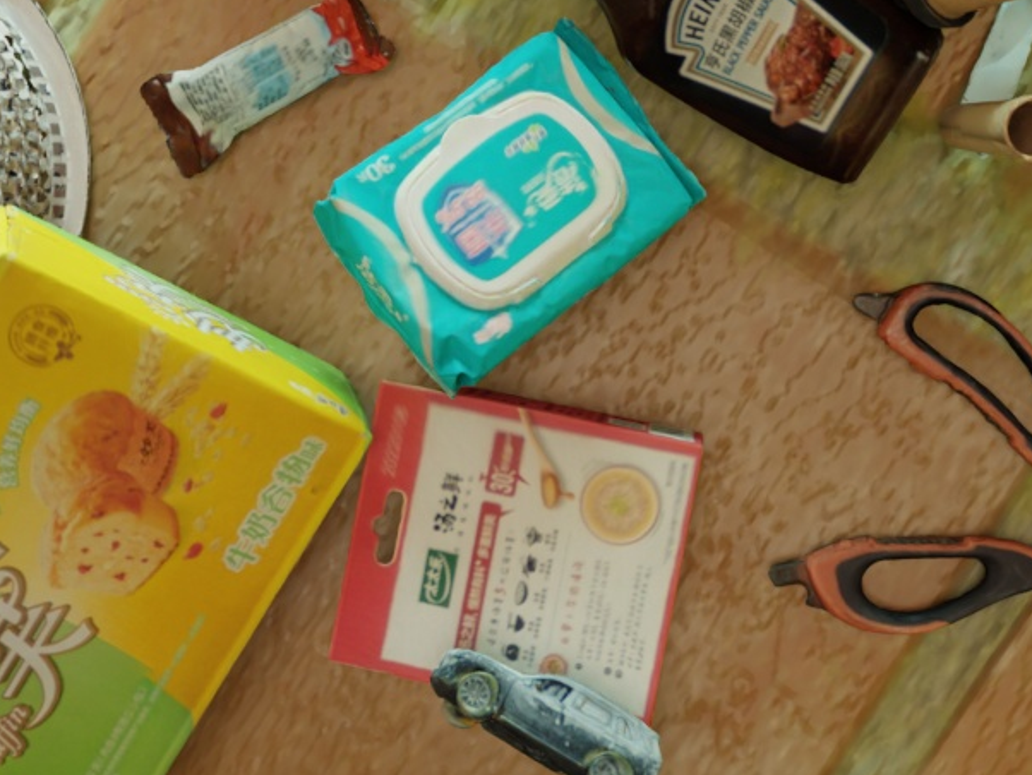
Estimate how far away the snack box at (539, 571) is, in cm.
61.5
